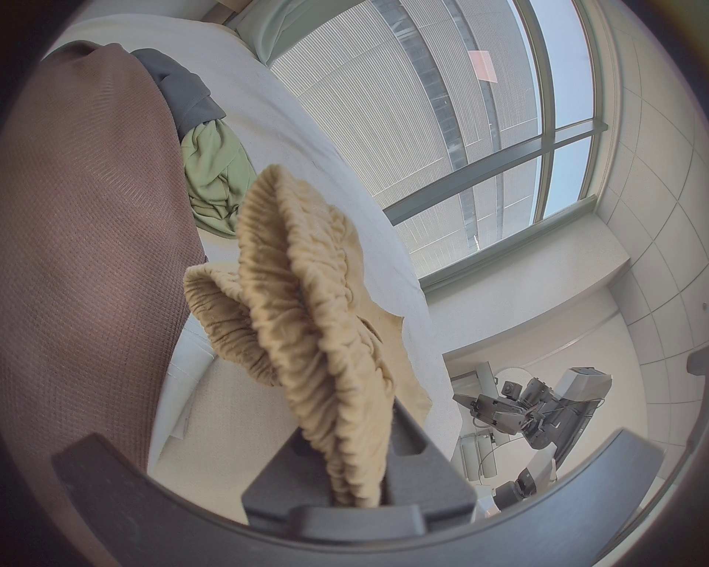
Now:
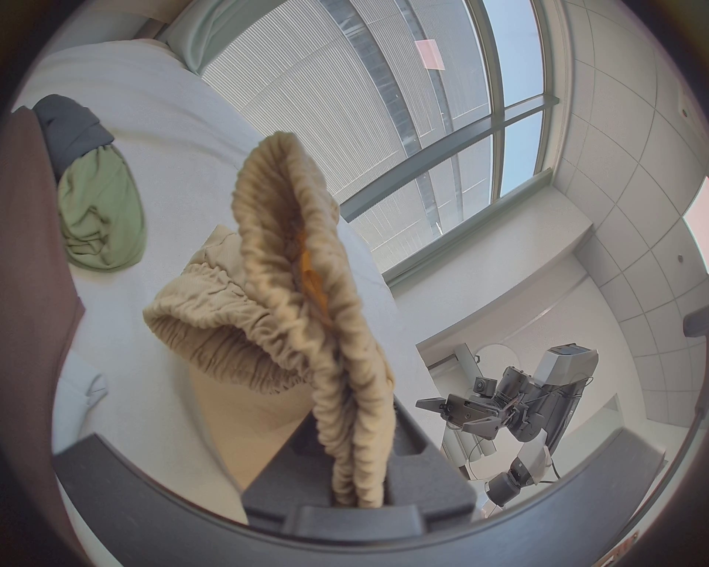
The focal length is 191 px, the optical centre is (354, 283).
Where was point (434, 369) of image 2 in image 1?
[455, 382]
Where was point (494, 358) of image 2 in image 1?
[515, 379]
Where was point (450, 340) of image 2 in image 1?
[473, 356]
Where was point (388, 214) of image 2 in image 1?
[431, 222]
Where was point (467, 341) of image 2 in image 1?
[490, 360]
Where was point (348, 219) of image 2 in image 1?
[392, 223]
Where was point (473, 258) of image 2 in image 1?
[509, 277]
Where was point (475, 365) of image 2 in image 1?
[493, 385]
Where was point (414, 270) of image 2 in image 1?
[449, 281]
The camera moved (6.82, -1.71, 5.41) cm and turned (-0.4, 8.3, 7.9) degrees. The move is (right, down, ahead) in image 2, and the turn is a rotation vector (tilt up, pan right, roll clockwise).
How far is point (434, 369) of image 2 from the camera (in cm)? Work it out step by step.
In image 1: (455, 382)
Lens distortion: too large to triangulate
Depth by eye ≈ 227.8 cm
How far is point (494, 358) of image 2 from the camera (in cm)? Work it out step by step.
In image 1: (515, 379)
Lens distortion: too large to triangulate
Depth by eye ≈ 207.5 cm
